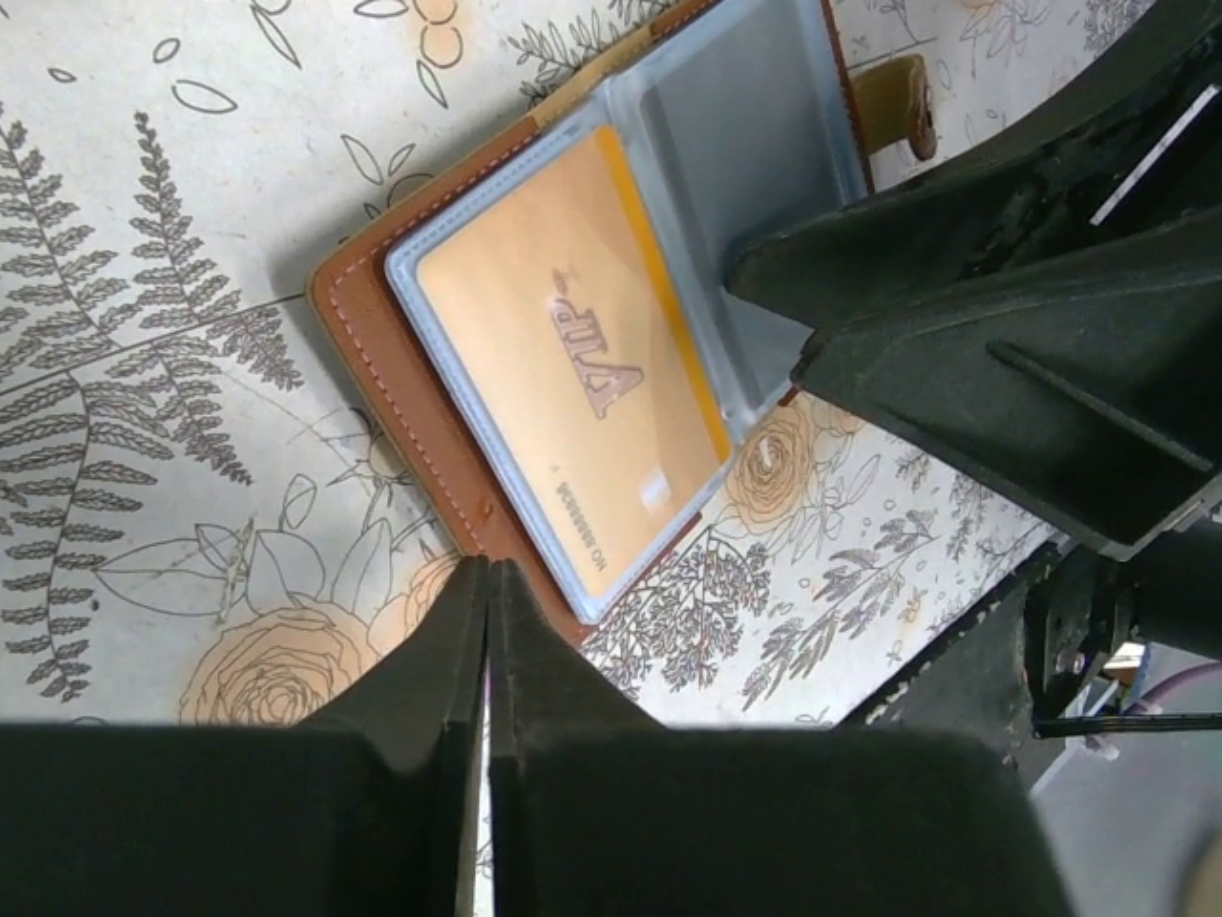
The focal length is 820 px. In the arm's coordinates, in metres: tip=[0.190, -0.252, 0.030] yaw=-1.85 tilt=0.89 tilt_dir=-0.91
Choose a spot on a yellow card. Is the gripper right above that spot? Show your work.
Yellow card: pixel (547, 285)
Where the gripper would land: (422, 540)
Offset right in the image ≈ 0.022 m
Offset up in the image ≈ 0.051 m
Image right, in the arm's axes = (cos(yaw), sin(yaw)) = (cos(-1.85), sin(-1.85)) = (-0.276, -0.961)
Image up, in the arm's axes = (-sin(yaw), cos(yaw)) = (0.961, -0.276)
Move = offset right × image right + offset up × image up = 0.022 × (-0.276, -0.961) + 0.051 × (0.961, -0.276) = (0.043, -0.035) m
Target = tip + move = (0.190, -0.252) + (0.043, -0.035) = (0.233, -0.287) m
Distance to move = √(0.043² + (-0.035)²) = 0.055 m
Lined up (within 0.02 m)? 0.055 ≥ 0.02, so no
